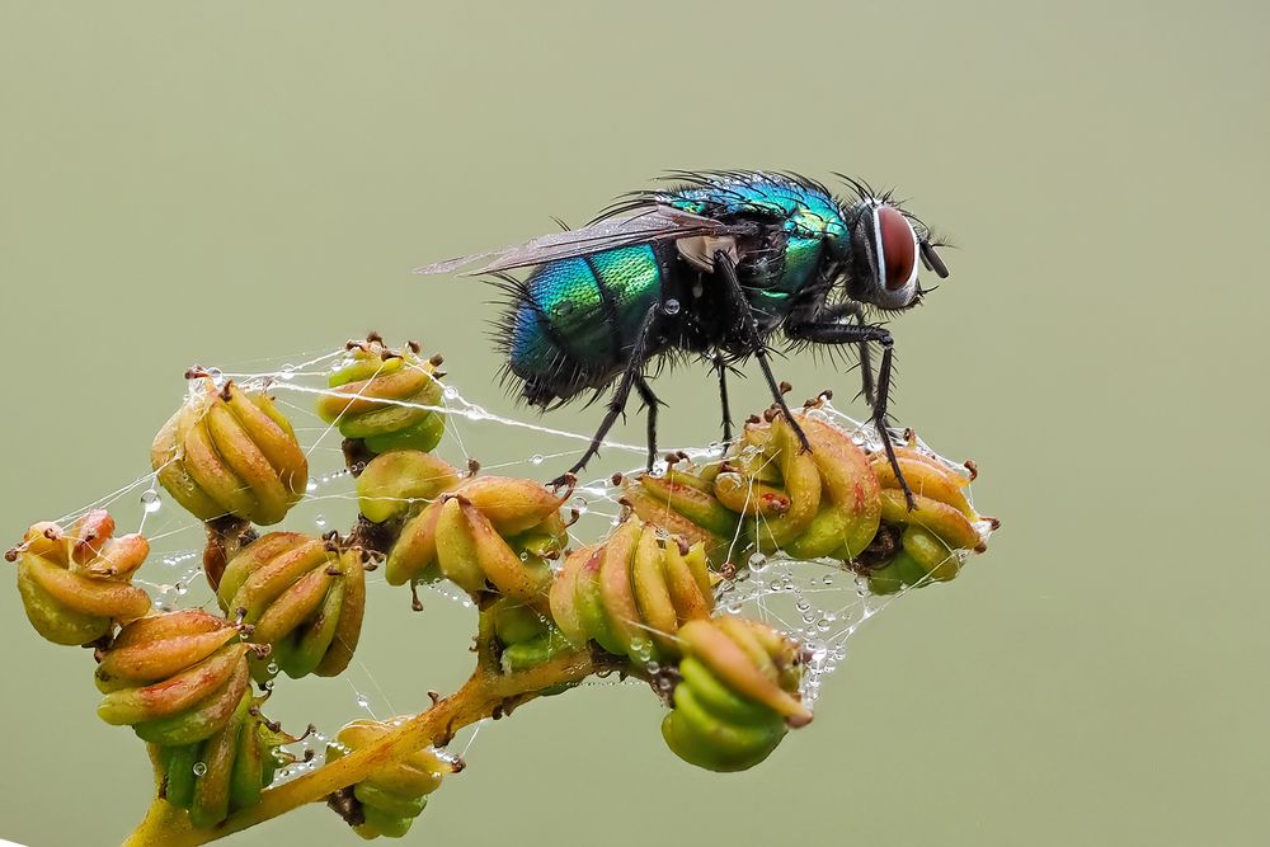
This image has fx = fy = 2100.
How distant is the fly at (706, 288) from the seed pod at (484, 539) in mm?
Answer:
15mm
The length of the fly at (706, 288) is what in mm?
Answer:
12mm
